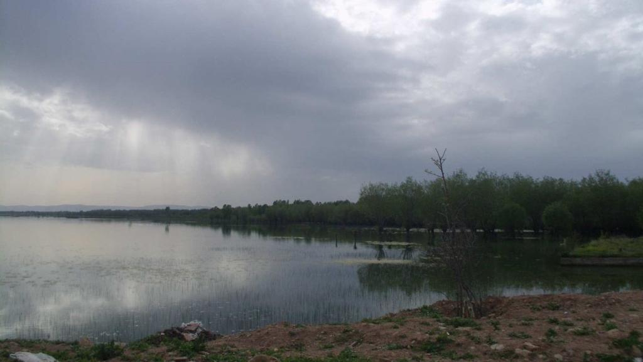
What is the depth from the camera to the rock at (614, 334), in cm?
839.1
